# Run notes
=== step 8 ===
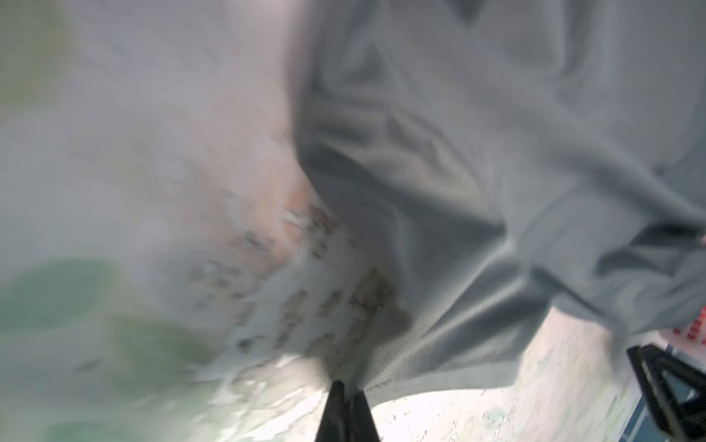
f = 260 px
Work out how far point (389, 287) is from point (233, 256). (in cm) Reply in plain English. About 7.1 cm, straight-line.
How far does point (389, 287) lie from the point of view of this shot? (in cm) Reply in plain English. Looks like 12.1 cm.
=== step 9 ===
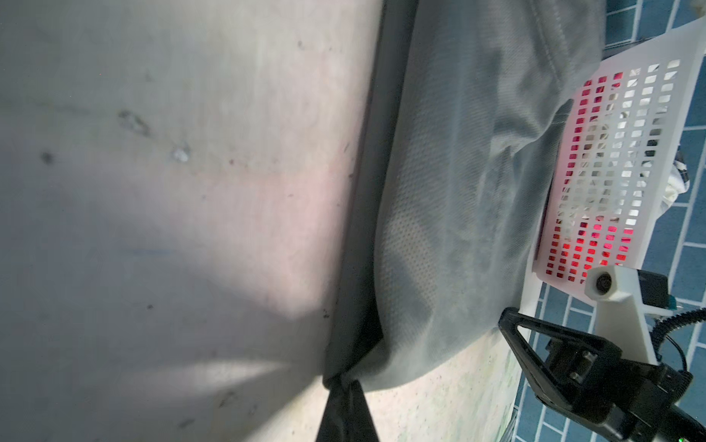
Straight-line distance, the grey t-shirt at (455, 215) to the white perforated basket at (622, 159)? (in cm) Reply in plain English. approx 36.6 cm
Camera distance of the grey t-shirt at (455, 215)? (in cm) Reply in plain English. 11.6 cm, roughly.
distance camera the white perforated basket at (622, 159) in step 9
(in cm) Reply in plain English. 33.5 cm.
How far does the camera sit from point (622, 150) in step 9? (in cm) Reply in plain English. 33.5 cm.
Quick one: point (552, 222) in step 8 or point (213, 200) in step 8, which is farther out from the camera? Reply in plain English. Point (552, 222) in step 8 is the more distant one.
